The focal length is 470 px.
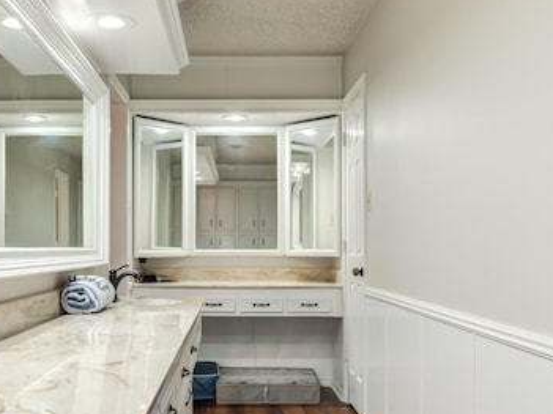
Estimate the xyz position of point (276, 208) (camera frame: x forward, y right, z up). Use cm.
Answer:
(387, -1, -2)

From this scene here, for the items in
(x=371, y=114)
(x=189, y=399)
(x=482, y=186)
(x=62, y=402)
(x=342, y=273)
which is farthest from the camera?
(x=342, y=273)

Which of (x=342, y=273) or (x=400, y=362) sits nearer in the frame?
(x=400, y=362)

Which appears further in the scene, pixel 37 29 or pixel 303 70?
pixel 303 70

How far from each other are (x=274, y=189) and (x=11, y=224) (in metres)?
2.47

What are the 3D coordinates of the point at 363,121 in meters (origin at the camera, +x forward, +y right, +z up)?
(3.07, 0.53, 0.53)

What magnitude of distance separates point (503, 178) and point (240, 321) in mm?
2741

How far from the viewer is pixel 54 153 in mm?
2041

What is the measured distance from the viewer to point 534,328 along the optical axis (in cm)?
131

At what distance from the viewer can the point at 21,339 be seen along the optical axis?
4.58ft

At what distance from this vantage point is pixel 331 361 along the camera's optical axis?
3.84 metres

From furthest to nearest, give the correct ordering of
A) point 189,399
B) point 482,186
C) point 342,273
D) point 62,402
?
point 342,273 → point 189,399 → point 482,186 → point 62,402

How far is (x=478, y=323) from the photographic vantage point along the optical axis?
1569mm

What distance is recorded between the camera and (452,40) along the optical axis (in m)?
1.88

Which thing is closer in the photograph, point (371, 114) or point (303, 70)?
point (371, 114)

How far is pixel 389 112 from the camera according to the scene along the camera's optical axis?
2.57m

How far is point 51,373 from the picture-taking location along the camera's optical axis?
40.1 inches

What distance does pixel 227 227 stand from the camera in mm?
3855

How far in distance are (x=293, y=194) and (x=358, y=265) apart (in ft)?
3.07

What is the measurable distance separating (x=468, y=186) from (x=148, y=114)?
8.68 ft

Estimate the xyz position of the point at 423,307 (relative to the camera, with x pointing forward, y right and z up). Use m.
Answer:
(2.01, 0.61, -0.43)

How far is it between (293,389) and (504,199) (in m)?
2.35

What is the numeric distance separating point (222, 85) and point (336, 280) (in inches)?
70.5
